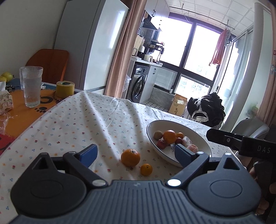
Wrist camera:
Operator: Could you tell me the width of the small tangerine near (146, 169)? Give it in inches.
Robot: 1.0
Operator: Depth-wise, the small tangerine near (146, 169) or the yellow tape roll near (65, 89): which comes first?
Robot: small tangerine
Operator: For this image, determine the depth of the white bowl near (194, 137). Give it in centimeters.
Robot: 39.4
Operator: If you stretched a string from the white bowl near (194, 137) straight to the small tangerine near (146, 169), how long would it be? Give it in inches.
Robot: 9.3
